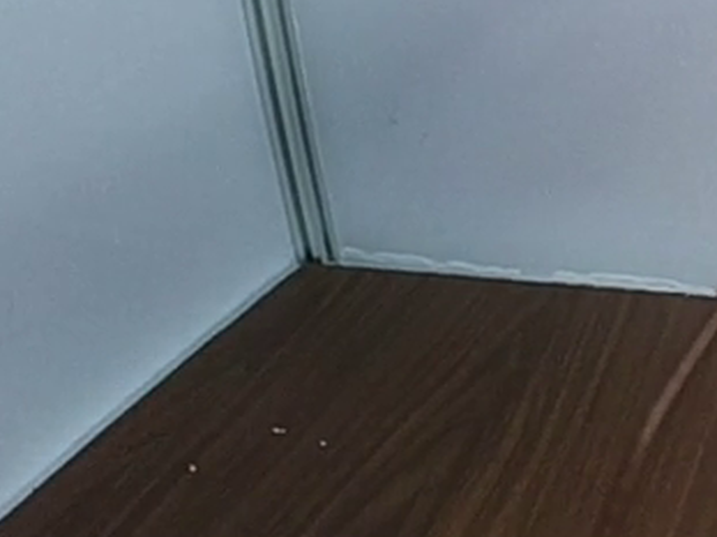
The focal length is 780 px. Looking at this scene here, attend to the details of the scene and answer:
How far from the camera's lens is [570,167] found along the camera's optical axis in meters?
0.589

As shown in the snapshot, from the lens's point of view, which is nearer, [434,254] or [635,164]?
[635,164]

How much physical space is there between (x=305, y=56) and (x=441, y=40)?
0.137 m

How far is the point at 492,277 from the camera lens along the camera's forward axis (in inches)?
23.71

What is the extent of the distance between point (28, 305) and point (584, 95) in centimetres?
42.9

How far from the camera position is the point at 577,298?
0.549 m

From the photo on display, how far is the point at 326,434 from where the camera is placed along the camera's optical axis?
1.522 feet

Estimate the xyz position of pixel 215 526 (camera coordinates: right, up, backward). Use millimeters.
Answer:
(-81, -139, -406)

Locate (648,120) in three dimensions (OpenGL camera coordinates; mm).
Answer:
(212, 111, -539)

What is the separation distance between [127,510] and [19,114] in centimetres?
26.5

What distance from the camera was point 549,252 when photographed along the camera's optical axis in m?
0.630

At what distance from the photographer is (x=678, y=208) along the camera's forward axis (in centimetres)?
55.2

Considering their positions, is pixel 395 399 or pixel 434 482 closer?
pixel 434 482

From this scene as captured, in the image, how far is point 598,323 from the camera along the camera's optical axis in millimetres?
511

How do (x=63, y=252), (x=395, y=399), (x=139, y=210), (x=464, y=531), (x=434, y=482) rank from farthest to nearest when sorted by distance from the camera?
(x=139, y=210)
(x=63, y=252)
(x=395, y=399)
(x=434, y=482)
(x=464, y=531)

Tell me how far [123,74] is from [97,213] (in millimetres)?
105

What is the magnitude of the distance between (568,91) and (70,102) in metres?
0.366

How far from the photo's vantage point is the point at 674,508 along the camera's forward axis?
13.52 inches

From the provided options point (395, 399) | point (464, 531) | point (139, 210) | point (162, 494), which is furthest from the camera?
point (139, 210)

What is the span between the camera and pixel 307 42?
2.201 ft

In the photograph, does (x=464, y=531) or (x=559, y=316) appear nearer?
(x=464, y=531)

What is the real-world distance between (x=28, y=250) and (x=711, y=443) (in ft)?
1.464

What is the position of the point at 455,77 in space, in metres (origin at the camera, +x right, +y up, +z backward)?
(0.076, 0.155, -0.610)
